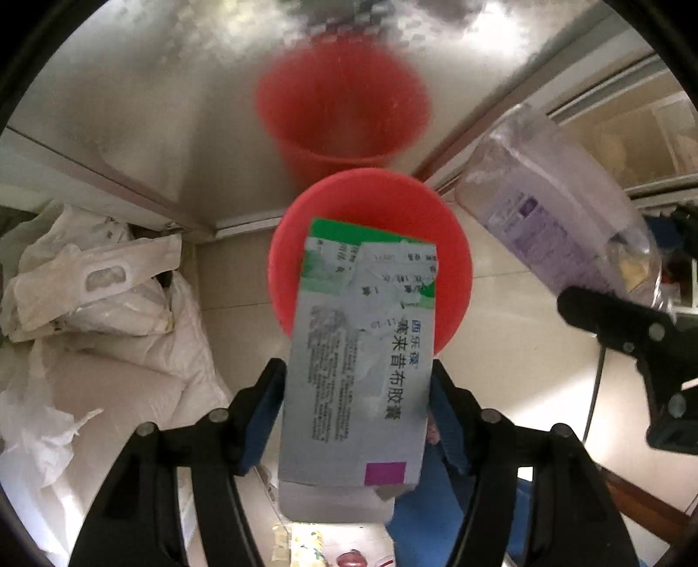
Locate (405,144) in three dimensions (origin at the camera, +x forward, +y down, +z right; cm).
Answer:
(20.8, -13.0, 4.7)

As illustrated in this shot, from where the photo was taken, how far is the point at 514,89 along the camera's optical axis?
0.355 feet

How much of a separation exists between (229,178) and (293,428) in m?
0.220

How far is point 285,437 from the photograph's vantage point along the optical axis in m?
0.093

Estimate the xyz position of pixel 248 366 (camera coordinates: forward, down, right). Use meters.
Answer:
(0.402, 0.122, -0.170)

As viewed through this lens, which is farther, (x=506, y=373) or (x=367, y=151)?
(x=506, y=373)

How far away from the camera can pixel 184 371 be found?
0.276 metres

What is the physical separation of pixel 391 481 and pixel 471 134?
239 millimetres

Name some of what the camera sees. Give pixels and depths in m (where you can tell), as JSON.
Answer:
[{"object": "frosted panel", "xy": [175, 109], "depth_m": 0.098}, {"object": "grey-and-green medicine box", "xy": [362, 349]}]

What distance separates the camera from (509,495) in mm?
41

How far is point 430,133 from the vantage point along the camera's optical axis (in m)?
0.187

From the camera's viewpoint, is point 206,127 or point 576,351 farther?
point 576,351

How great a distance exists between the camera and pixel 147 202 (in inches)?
7.48

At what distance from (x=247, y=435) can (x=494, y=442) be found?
0.075 meters

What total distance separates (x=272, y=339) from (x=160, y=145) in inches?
13.14

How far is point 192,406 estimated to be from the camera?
0.271 metres

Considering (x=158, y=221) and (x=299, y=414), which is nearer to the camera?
(x=299, y=414)

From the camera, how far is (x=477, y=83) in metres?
0.115
